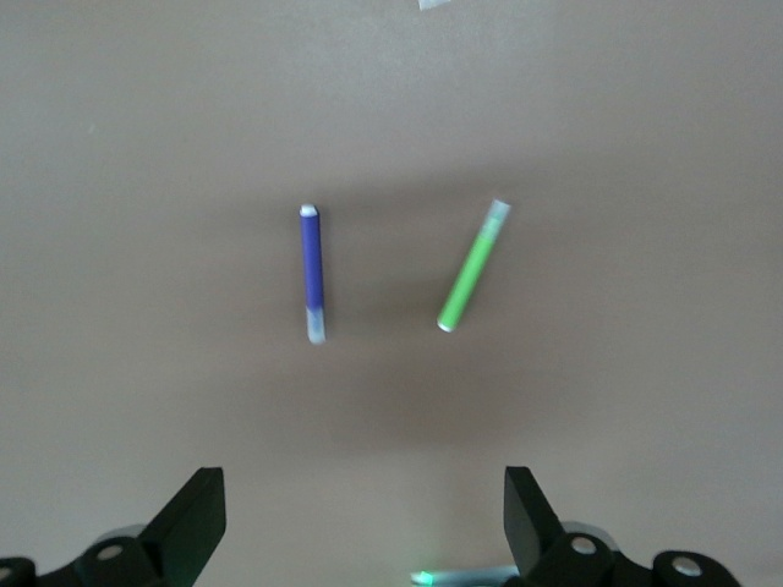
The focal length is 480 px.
> From the green pen located at <471, 269>, is the gripper toward the left or right edge of the image?
Left
> Horizontal position check: is the green pen located at <471, 269> right or left of the purple pen located at <308, 214> in the image?
Right
